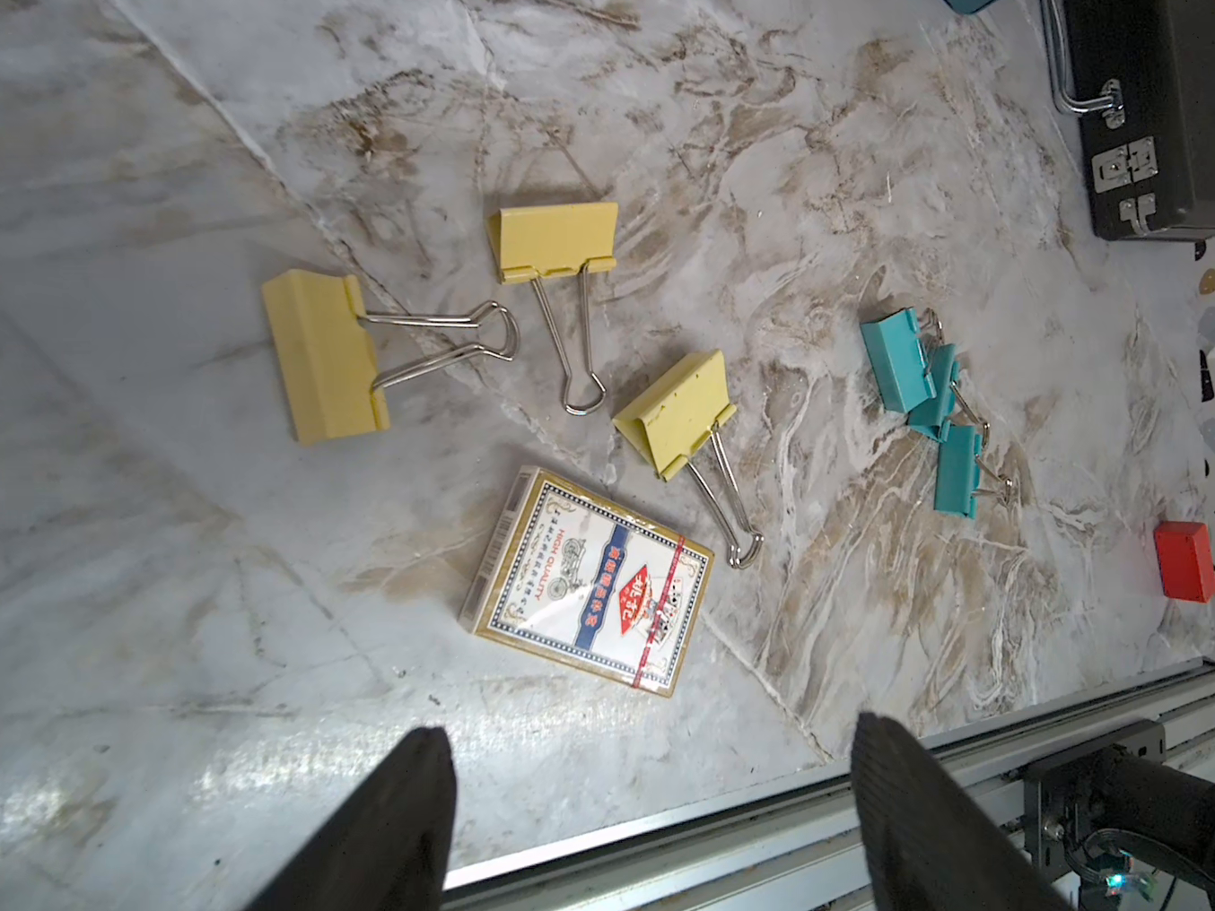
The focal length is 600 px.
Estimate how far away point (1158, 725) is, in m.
0.492
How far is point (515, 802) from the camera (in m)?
0.229
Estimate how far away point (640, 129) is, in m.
0.273
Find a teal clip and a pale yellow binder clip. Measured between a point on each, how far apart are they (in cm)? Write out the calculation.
Teal clip: at (890, 337), depth ≈ 32.6 cm
Pale yellow binder clip: at (316, 308), depth ≈ 19.1 cm
Difference across the image ≈ 23.5 cm
Depth difference = 32.6 − 19.1 = 13.5 cm
Distance = √(difference across the image² + depth difference²) = √(23.5² + 13.5²) = 27.1 cm
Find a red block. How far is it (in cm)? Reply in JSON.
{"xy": [1183, 539], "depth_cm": 51.7}
